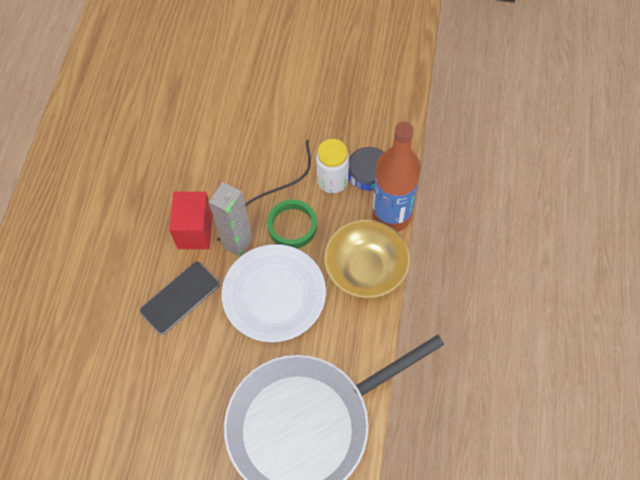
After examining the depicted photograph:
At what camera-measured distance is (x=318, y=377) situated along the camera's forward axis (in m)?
1.34

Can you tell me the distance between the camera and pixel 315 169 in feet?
5.04

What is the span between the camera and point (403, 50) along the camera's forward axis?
65.19 inches

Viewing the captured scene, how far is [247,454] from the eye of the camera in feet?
4.25

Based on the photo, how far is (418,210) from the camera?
8.210 ft

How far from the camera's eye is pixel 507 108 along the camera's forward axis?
266.3 centimetres

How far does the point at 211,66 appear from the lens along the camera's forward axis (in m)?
1.65

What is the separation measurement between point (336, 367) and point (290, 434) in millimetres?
138

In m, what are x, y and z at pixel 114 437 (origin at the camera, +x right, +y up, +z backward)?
(-0.354, -0.340, -1.318)

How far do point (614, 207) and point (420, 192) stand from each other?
0.63 metres

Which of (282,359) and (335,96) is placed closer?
(282,359)

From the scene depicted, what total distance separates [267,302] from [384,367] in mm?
253

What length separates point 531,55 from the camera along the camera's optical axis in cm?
275.7

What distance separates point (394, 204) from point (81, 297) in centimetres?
60.5

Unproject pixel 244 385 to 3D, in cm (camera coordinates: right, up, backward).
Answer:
(-12.9, -24.9, -131.3)

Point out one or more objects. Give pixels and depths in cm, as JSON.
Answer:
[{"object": "jar", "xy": [332, 165], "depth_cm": 141.3}]

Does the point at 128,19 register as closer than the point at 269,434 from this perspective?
No
